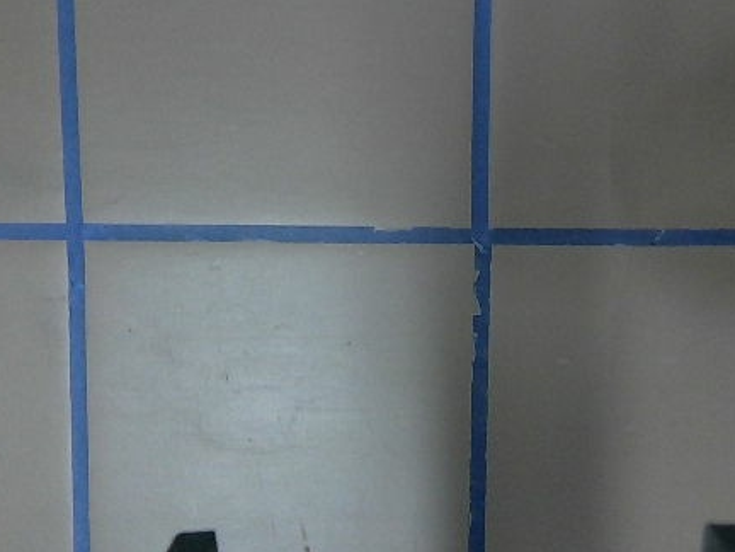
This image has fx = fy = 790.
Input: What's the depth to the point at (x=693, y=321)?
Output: 464mm
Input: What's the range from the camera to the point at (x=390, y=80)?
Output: 456mm
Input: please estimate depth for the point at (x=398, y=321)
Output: 471mm
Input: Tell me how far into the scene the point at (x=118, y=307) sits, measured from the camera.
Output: 476mm
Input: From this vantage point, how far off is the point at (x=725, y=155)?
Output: 453mm
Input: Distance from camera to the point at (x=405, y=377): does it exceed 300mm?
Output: yes
